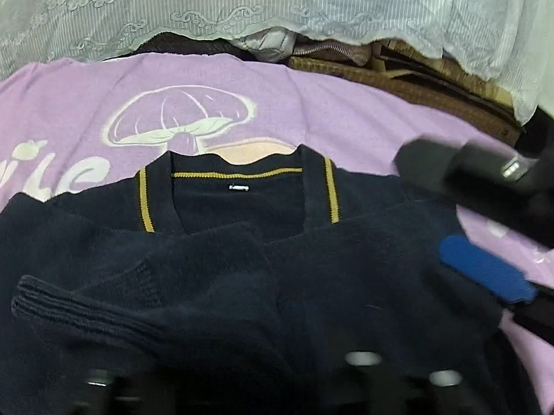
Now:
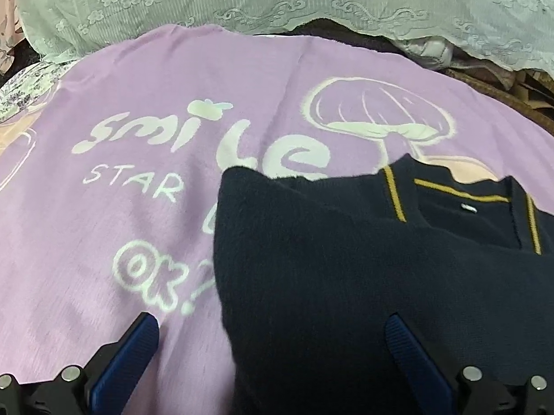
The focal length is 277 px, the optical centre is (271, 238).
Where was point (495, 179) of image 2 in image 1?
[289, 152]
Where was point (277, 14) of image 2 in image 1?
[123, 36]
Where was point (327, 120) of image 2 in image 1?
[120, 137]
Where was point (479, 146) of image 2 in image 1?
[279, 124]
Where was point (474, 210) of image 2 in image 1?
[245, 188]
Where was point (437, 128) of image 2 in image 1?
[233, 117]
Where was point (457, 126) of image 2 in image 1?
[257, 109]
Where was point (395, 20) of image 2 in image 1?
[231, 20]
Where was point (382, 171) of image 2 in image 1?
[138, 173]
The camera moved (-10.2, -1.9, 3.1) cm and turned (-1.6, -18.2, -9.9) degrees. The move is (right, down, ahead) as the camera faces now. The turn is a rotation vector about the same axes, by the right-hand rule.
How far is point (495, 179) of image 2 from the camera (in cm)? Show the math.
In image 1: (289, 152)
Lens distortion: too large to triangulate
Depth: about 18.6 cm
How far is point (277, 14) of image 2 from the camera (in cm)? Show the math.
In image 1: (123, 36)
Lens distortion: too large to triangulate
Depth: about 39.2 cm
